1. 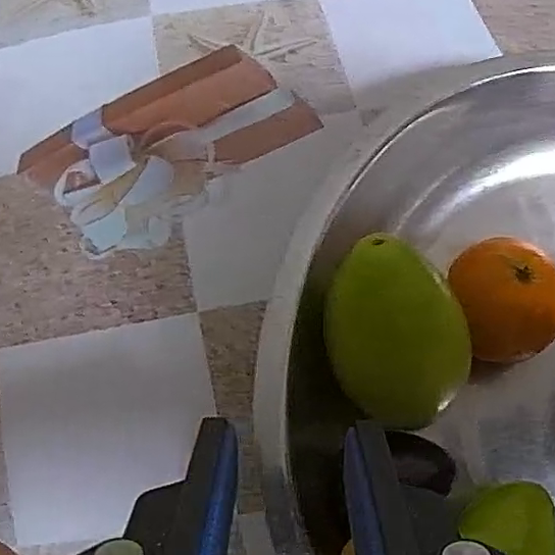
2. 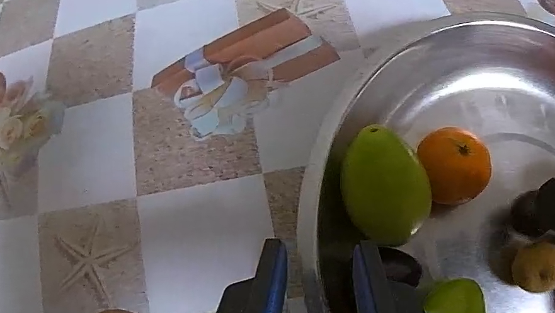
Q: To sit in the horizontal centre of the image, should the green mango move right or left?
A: Left.
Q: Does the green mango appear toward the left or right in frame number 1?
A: Right.
